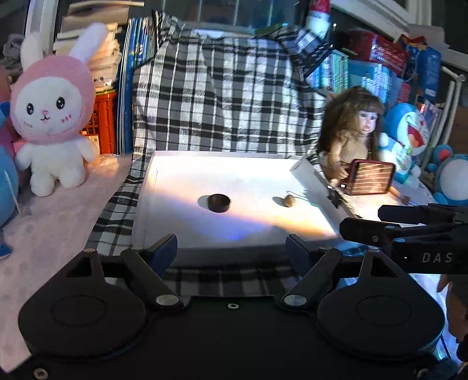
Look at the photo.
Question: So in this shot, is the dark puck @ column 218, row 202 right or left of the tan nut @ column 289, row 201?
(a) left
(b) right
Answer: a

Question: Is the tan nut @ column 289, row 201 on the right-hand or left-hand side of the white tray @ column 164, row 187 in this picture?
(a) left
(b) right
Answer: b

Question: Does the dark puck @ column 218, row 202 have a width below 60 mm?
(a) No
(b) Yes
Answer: b

